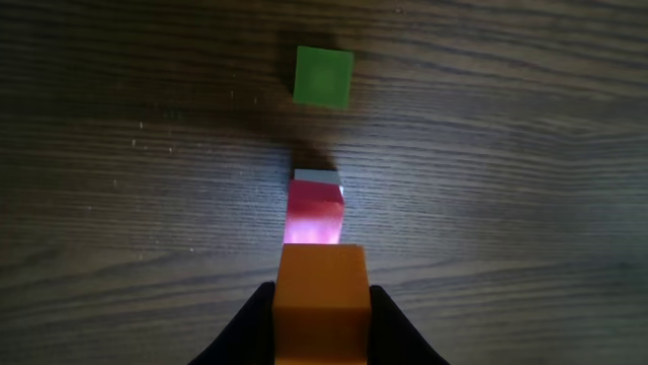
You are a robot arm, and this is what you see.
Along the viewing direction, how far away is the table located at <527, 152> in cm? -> 19.8
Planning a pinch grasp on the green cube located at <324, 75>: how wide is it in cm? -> 2.5
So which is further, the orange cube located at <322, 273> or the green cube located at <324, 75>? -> green cube
